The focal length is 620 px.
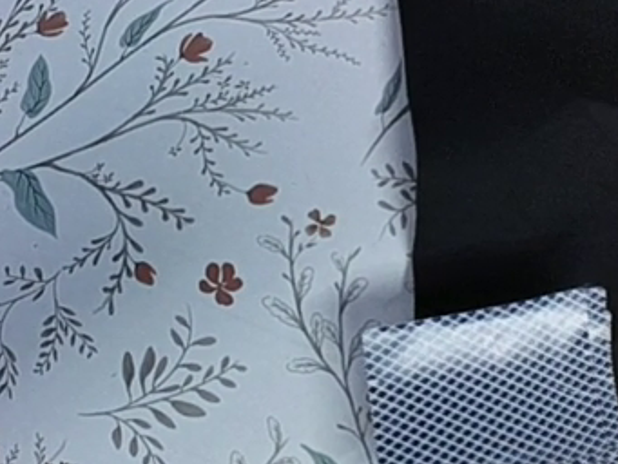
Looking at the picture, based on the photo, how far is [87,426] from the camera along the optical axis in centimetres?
22.7

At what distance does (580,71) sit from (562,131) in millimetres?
33

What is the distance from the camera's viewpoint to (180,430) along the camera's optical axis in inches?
8.95

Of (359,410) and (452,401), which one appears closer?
(452,401)

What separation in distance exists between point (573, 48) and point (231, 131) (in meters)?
0.16

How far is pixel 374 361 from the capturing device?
210mm

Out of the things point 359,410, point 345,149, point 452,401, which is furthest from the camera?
point 345,149

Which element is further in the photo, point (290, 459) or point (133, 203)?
point (133, 203)

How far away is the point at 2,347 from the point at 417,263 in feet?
0.57

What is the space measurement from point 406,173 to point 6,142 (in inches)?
6.94

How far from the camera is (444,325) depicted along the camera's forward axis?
20.9 centimetres

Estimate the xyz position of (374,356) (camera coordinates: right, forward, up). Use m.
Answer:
(0.023, 0.210, -0.043)

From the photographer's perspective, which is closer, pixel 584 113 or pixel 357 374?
pixel 357 374

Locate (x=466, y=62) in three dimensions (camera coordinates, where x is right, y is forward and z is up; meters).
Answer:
(0.070, 0.257, 0.073)

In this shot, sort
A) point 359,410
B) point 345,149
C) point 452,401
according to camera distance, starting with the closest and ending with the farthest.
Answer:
1. point 452,401
2. point 359,410
3. point 345,149

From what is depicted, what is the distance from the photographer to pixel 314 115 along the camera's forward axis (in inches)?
10.06

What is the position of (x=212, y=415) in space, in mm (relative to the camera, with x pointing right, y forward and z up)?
(-36, 229, -71)

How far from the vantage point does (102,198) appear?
24.7 cm

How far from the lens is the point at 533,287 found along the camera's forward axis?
0.24 m

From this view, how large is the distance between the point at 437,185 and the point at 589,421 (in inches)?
4.30

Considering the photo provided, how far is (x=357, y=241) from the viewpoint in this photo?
0.24 metres

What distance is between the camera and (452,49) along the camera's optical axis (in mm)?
258

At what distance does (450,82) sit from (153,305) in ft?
0.51
